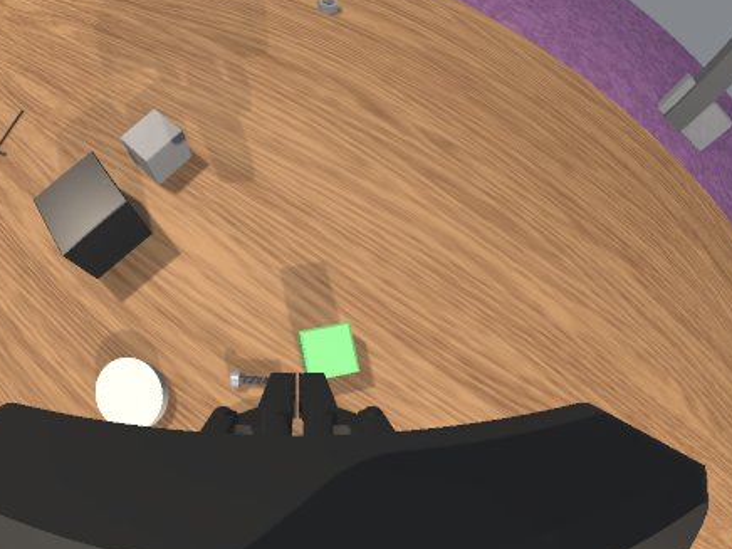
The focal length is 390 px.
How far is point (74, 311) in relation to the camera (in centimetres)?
21.0

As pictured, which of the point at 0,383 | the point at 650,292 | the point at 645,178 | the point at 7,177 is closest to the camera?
the point at 0,383

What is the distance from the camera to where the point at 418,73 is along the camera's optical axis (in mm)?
330

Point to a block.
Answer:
(328, 350)

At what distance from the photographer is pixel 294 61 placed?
306 mm

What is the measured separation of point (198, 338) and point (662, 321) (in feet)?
1.349

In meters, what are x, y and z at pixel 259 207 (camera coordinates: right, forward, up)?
(-0.074, 0.260, 0.047)

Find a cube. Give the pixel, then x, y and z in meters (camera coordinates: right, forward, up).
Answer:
(91, 217), at (-0.157, 0.182, 0.032)

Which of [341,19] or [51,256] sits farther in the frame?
[341,19]

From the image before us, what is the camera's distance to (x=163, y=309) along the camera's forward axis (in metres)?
0.226

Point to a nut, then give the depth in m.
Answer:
[328,5], 0.326 m

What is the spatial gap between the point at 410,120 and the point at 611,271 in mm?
227

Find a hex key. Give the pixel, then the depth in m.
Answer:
(5, 135), 0.227 m

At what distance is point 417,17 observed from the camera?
0.360 m

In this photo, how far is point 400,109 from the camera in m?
0.310

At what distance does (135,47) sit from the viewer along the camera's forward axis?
0.282 metres

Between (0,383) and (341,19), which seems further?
(341,19)

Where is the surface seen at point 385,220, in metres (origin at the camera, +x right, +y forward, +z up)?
(0.014, 0.276, 0.038)

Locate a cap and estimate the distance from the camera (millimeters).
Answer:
[131,392], 196 millimeters

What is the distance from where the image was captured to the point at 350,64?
0.317 meters

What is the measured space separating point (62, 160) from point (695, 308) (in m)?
0.641

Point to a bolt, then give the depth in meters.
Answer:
(245,380), 0.219 meters

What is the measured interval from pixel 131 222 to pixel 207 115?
11.9 centimetres
